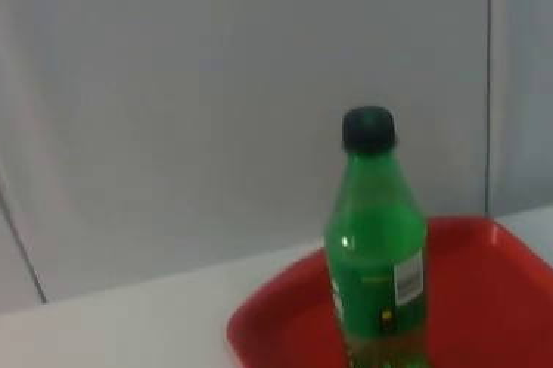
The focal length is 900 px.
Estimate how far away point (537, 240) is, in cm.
78.1
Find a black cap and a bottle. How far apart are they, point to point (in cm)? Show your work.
Black cap: at (366, 125), depth ≈ 47.7 cm
Bottle: at (376, 231), depth ≈ 51.2 cm
Difference across the image ≈ 5.6 cm
Depth difference = 51.2 − 47.7 = 3.5 cm
Distance = √(difference across the image² + depth difference²) = √(5.6² + 3.5²) = 6.6 cm
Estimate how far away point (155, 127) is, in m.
0.664
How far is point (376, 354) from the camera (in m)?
0.573
